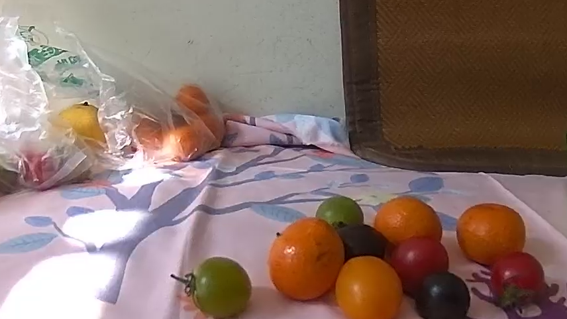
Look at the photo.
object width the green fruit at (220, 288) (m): 0.027
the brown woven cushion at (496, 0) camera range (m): 0.468
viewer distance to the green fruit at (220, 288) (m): 0.210
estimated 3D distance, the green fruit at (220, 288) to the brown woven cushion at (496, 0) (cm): 42.4
